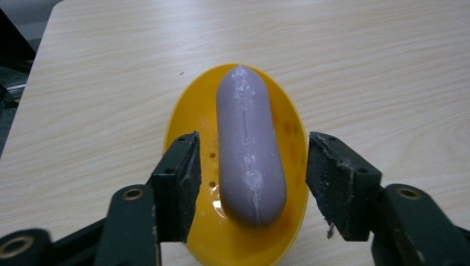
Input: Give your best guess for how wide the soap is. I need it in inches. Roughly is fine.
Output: roughly 1 inch
